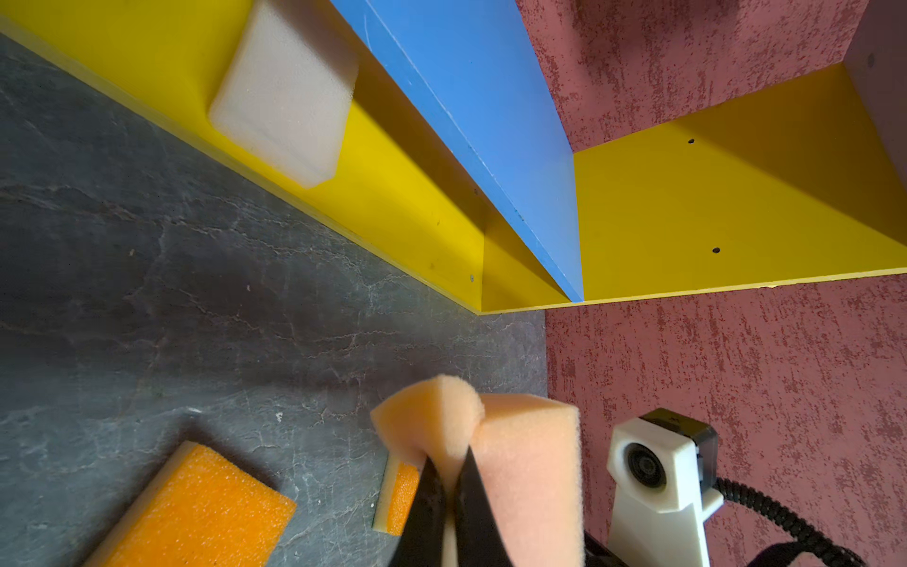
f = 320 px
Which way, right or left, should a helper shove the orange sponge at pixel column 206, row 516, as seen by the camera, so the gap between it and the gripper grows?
left
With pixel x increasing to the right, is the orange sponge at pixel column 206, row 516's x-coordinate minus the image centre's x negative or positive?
negative
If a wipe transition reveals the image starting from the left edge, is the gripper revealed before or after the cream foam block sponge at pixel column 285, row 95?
after
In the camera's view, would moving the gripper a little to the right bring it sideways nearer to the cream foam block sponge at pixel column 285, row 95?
no
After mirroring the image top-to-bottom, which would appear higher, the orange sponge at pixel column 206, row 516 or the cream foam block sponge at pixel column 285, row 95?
the orange sponge
